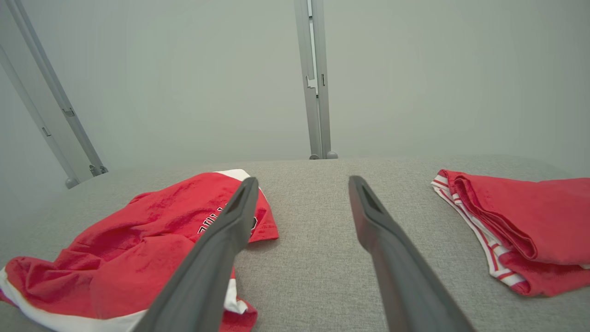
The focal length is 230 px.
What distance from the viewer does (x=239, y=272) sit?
0.24 metres

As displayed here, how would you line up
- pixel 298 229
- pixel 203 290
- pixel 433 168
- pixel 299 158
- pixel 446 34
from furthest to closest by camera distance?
pixel 299 158 > pixel 446 34 > pixel 433 168 > pixel 298 229 > pixel 203 290

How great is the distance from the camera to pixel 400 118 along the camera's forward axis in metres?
0.66

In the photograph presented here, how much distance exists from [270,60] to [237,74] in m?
0.11

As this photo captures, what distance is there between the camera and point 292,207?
1.051 ft

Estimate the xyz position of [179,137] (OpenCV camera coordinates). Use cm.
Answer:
(-41.1, -10.0, 81.7)

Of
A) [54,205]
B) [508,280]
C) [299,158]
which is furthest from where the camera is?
[299,158]

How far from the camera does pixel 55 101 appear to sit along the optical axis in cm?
80.4

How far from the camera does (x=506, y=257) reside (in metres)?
0.21

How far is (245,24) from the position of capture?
64.3 centimetres

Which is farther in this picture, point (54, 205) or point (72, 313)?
point (54, 205)

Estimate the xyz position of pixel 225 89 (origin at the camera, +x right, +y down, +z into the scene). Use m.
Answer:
(-0.218, -0.241, 0.722)

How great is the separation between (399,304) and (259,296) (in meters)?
0.19

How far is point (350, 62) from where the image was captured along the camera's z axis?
634mm

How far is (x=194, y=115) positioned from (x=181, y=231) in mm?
608

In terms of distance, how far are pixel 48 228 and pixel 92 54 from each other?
2.186 feet

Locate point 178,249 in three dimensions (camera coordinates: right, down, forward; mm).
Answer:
(-114, 84, 223)

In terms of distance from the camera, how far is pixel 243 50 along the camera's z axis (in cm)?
67.0

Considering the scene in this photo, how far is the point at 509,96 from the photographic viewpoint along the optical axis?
1.890 ft

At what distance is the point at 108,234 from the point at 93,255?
0.03 m

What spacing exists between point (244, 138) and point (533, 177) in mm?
704

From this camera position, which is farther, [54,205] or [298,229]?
[54,205]

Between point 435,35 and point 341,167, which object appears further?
point 435,35
